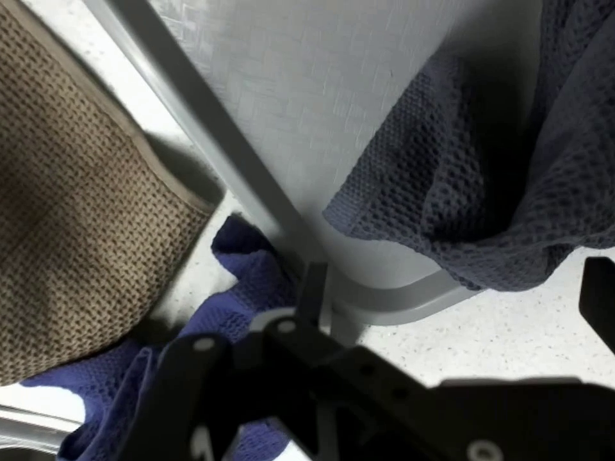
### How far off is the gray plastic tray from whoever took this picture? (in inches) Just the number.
10.0

